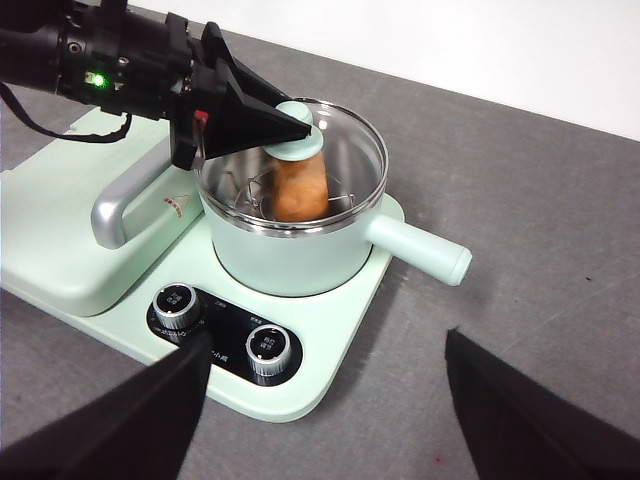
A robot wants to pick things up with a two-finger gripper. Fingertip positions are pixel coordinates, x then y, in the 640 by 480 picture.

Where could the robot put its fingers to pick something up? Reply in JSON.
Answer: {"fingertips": [[234, 357], [303, 348]]}

